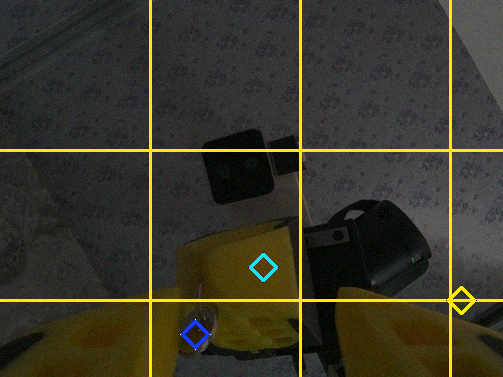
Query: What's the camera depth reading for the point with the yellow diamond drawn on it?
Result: 27.3 inches
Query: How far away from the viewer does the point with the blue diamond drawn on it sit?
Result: 3.7 inches
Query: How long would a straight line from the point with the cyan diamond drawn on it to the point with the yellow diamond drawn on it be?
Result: 30.8 inches
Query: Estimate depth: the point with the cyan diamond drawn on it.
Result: 4.3 inches
